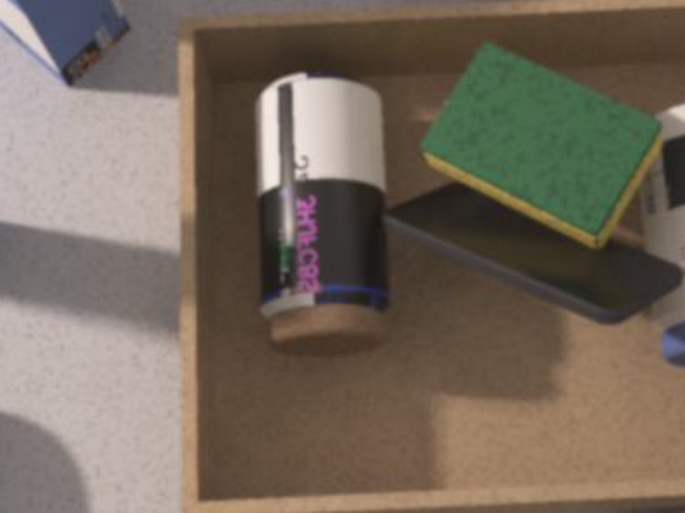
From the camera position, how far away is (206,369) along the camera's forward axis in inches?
25.94

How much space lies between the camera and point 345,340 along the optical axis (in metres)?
0.649

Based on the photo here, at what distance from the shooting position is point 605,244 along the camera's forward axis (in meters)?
0.637

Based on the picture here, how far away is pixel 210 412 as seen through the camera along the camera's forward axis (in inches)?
26.15

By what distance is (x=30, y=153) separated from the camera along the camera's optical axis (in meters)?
0.734

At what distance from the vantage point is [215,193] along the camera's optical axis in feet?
2.364

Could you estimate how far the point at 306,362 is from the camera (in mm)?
692

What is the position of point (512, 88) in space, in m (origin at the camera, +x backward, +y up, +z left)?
(-0.645, 0.085, -0.086)

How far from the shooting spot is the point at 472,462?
0.674m

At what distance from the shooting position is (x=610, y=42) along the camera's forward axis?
2.306 feet

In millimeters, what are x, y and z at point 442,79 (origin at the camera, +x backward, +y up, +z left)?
(-735, 102, -58)
